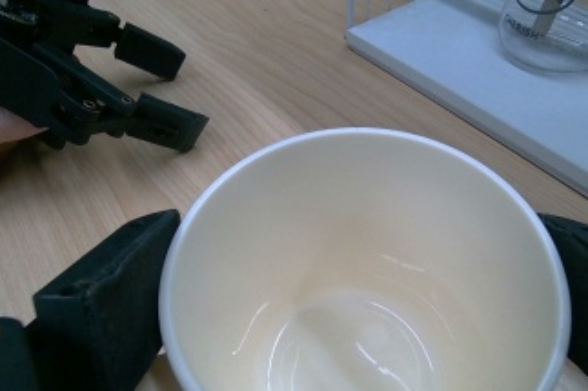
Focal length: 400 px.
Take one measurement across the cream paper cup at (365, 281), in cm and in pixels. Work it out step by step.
Actual size ≈ 8.0 cm
Edges: (161, 281), (565, 281)
Size in pixels = 565 - 161 = 404 px
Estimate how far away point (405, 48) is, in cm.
26.7
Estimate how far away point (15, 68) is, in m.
0.168
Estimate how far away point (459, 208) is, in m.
0.098
